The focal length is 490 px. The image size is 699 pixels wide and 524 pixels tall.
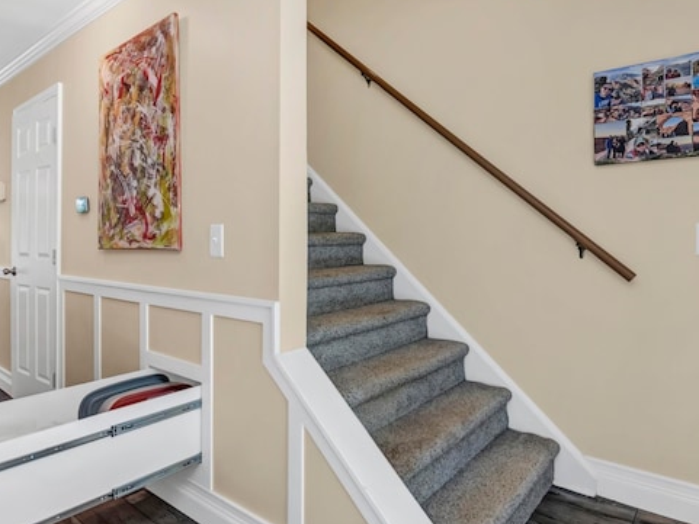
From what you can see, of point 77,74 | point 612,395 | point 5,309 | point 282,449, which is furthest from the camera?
point 5,309

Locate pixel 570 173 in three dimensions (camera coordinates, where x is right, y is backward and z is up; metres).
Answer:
(0.99, -2.15, 0.40)

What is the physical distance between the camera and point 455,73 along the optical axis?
8.39 feet

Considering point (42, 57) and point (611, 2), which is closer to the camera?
point (611, 2)

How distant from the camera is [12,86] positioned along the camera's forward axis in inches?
148

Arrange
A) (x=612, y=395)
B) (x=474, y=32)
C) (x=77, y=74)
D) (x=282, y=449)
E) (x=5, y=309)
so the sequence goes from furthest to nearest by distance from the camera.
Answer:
(x=5, y=309)
(x=77, y=74)
(x=474, y=32)
(x=612, y=395)
(x=282, y=449)

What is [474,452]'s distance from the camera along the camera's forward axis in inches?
81.4

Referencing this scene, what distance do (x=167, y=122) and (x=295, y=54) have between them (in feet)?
2.45

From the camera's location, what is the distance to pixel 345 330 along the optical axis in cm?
212

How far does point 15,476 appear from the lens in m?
1.55

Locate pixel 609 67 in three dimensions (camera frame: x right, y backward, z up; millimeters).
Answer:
(1100, -2025, 823)

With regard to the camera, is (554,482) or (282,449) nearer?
(282,449)

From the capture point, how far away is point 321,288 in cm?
233

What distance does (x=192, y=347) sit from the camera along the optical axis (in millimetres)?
2111

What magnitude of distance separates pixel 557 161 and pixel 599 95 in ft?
1.04

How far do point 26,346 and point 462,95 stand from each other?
3.32 m

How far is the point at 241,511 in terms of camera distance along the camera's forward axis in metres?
1.88

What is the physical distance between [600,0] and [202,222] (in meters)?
1.92

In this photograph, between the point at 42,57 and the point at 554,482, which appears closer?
the point at 554,482

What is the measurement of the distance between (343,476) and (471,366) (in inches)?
45.2

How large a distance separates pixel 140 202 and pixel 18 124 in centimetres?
192

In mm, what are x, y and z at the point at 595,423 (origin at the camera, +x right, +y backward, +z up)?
(1082, -2092, -710)

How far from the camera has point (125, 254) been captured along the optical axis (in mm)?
2548
